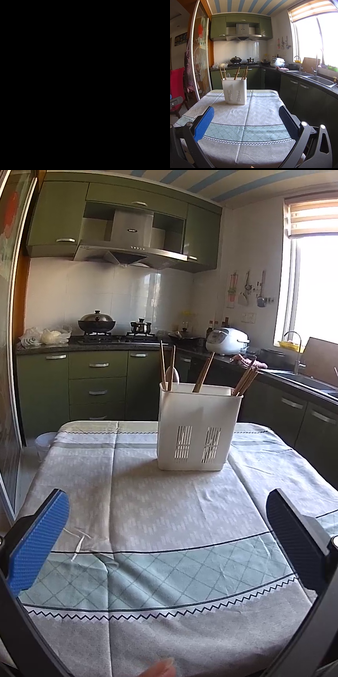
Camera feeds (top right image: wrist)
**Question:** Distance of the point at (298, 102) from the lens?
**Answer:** 85.8 cm

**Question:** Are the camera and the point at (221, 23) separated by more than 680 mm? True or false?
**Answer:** true

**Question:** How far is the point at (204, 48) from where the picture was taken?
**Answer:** 130.8 cm

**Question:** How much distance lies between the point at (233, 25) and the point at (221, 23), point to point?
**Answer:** 40.6 cm

